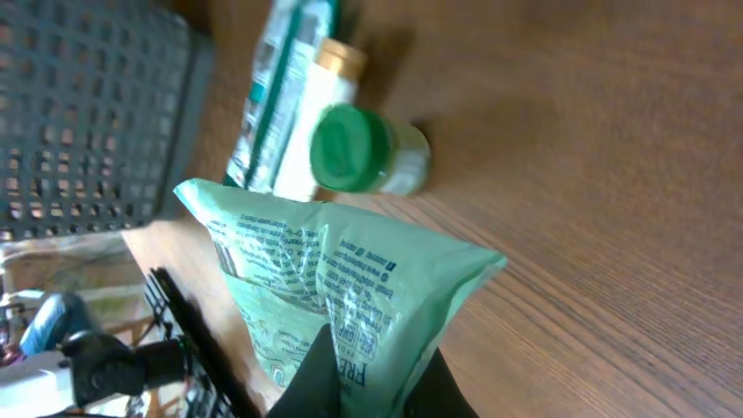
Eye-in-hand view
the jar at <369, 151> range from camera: 26.5 cm
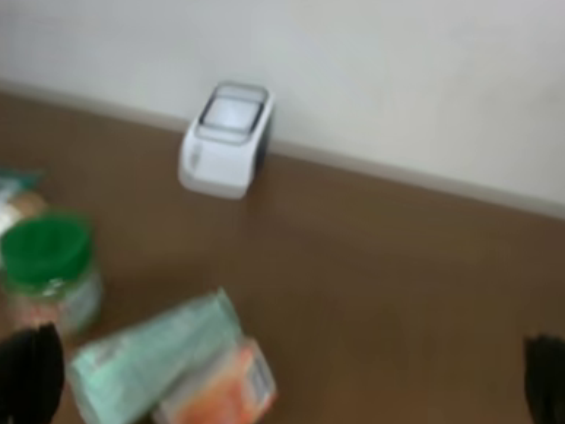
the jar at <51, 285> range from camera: 35.5 cm
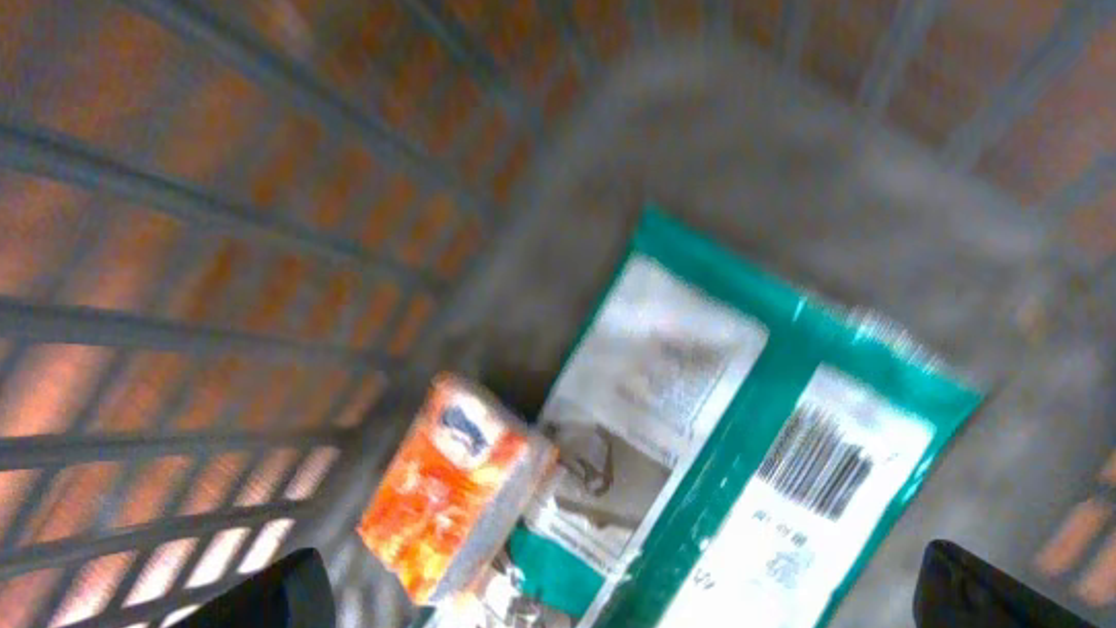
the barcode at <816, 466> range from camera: 24.8 cm
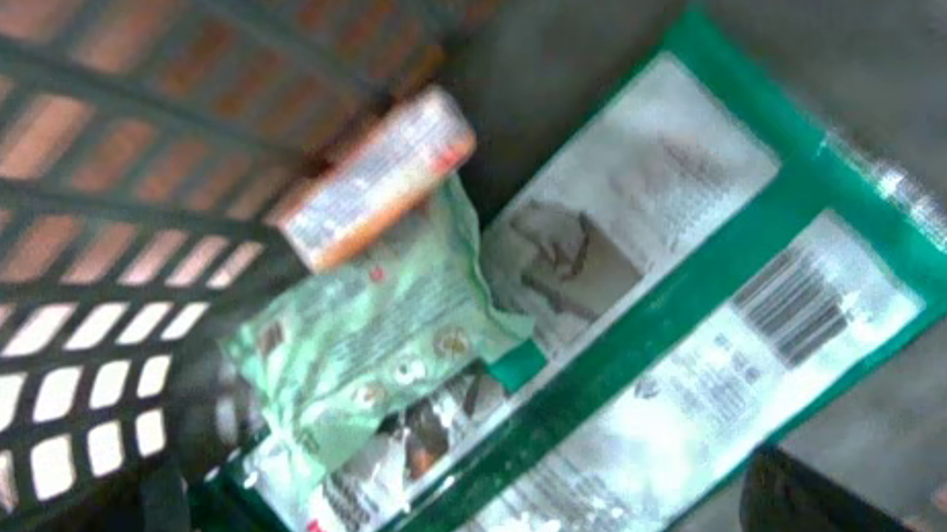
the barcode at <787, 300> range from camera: 24.1 cm
